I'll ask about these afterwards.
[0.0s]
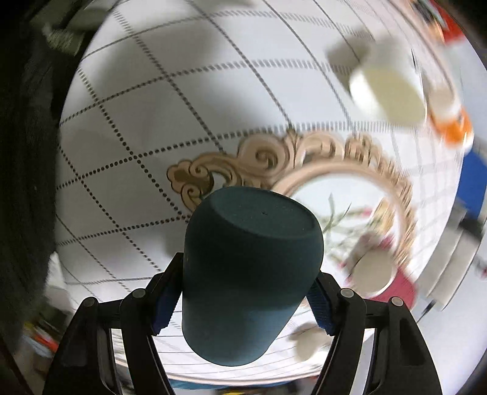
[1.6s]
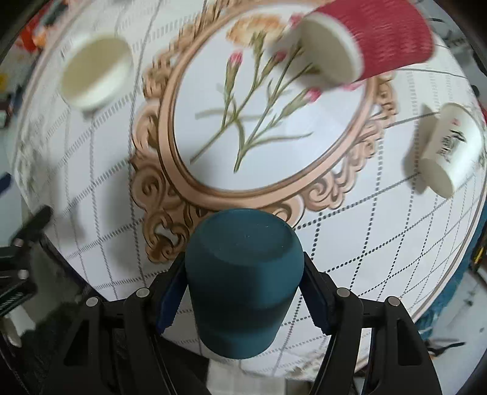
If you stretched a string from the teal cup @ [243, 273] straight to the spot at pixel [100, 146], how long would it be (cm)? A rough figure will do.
17
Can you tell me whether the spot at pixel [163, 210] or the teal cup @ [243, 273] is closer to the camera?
teal cup @ [243, 273]
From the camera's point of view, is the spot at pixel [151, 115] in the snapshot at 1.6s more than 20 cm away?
No
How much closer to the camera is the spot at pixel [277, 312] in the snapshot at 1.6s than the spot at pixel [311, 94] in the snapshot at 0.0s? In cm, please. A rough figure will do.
4
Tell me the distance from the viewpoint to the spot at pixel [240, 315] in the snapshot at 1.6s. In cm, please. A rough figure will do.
7
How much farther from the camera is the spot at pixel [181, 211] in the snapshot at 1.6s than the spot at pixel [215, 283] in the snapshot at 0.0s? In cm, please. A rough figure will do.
7
